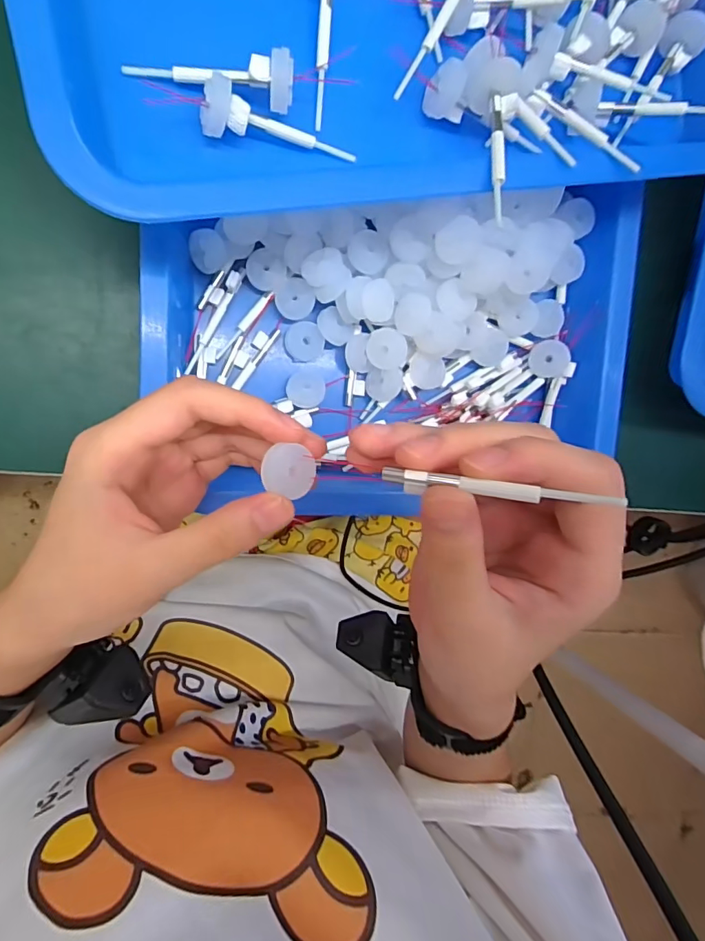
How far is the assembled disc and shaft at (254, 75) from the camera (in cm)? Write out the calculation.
Opposite edges: (121, 72), (294, 72)
Real span ≈ 6.9 cm
Span in the image = 294 - 121 = 173 px
Focal length ≈ 490 px
Distance = focal length × real span / span in the image = 490 × 6.9 / 173 = 19.5 cm
